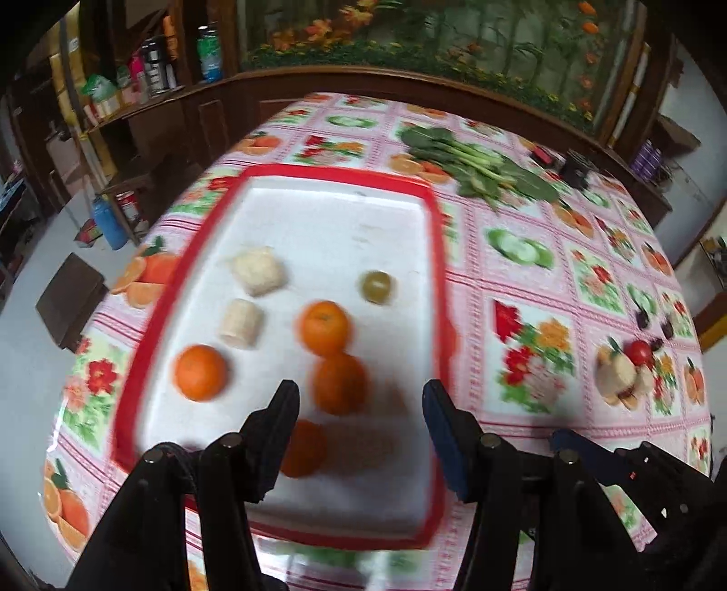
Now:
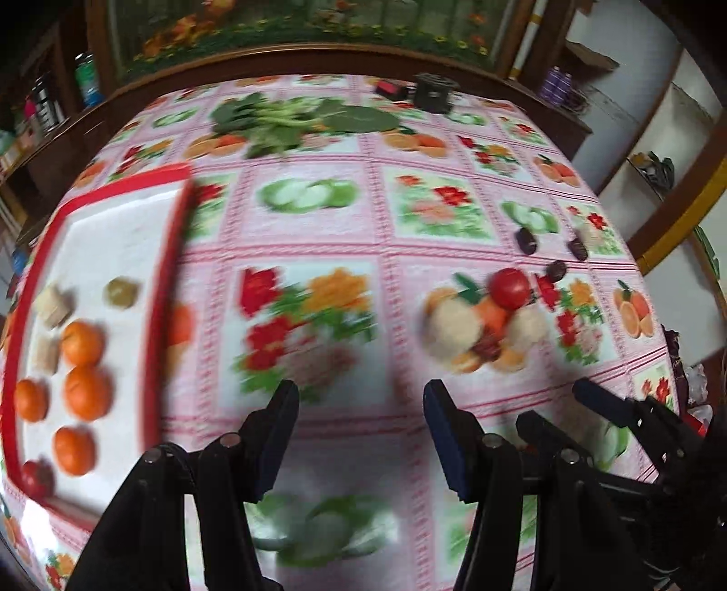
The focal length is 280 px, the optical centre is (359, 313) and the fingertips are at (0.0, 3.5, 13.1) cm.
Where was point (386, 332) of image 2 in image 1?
[579, 370]
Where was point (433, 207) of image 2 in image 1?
[593, 281]
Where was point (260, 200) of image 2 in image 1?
[489, 242]
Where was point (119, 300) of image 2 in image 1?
[371, 294]
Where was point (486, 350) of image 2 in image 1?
[626, 392]
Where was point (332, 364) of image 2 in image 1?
[554, 387]
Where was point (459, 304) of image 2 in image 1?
[626, 359]
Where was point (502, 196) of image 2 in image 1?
[626, 279]
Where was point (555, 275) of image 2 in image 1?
[655, 347]
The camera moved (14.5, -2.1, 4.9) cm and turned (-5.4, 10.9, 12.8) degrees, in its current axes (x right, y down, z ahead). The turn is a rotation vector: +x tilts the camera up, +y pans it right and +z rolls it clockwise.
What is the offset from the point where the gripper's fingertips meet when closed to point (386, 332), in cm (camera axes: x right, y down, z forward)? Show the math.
In image 1: (579, 370)
Lens distortion: too large to triangulate
Depth ≈ 17.5 cm
Right of the camera = (x - centre x) * depth / focal length = (386 - 359) * 17.5 / 280 = 1.7 cm
Down from the camera = (y - centre y) * depth / focal length = (332 - 313) * 17.5 / 280 = 1.2 cm
Offset = (right, down, depth) - fingertips = (1.7, 1.2, 17.5) - (0.0, 3.5, 13.1) = (1.7, -2.3, 4.4) cm
Would the fingertips close on that exact spot? no
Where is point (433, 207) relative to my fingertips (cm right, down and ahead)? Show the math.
In image 1: (593, 281)
Lens distortion: too large to triangulate
Depth ≈ 23.5 cm
Right of the camera ≈ 6.7 cm
Down from the camera ≈ -9.6 cm
Offset = (right, down, depth) - fingertips = (6.7, -9.6, 23.5) - (0.0, 3.5, 13.1) = (6.7, -13.1, 10.4) cm
Would the fingertips close on that exact spot? no
